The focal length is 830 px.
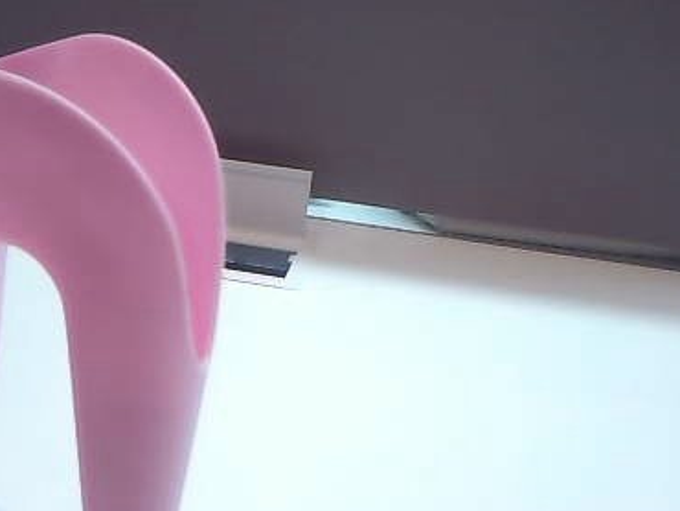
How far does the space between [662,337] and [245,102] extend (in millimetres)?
364

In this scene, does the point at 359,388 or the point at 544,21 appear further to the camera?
the point at 544,21

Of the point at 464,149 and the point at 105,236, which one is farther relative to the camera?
the point at 464,149

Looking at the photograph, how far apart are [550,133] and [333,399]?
32.5 cm

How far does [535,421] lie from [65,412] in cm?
25.2

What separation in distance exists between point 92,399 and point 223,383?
28.9 cm

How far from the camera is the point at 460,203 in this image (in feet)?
2.325

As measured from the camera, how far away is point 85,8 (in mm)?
676

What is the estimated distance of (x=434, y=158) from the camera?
2.281ft

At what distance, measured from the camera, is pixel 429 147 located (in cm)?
69.2

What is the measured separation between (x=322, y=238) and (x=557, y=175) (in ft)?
0.639

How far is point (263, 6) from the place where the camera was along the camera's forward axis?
660mm

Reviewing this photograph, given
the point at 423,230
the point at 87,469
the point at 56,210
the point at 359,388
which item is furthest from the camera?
the point at 423,230

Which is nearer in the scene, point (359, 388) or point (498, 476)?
point (498, 476)

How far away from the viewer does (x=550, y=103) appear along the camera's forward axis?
0.667 m

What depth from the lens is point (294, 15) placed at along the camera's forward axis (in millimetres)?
661

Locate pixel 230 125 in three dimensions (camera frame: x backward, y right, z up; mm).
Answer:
(-702, -93, 110)

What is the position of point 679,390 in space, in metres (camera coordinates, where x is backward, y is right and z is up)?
(-0.523, 0.202, -0.081)

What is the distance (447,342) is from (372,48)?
254mm

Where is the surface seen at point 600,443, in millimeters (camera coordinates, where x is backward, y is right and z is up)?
(-456, 136, -99)

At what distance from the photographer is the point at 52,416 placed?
412 millimetres

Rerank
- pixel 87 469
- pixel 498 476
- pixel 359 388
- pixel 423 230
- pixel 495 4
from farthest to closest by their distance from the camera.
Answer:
pixel 423 230
pixel 495 4
pixel 359 388
pixel 498 476
pixel 87 469

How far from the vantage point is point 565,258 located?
2.358ft
